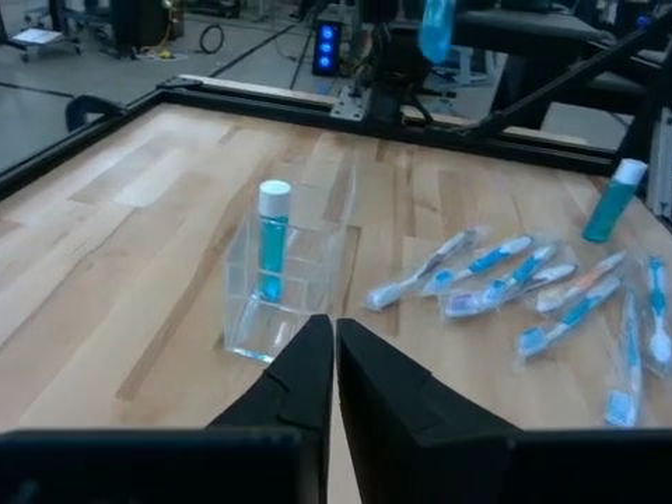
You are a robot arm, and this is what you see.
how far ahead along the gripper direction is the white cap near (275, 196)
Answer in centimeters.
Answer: Approx. 20.9 centimeters.
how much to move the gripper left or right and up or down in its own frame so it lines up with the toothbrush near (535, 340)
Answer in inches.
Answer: Go 6.6 inches right and 4.6 inches down.
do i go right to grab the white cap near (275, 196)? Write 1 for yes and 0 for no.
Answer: 0
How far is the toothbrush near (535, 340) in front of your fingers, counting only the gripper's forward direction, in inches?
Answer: 7.7 inches along the approach axis.
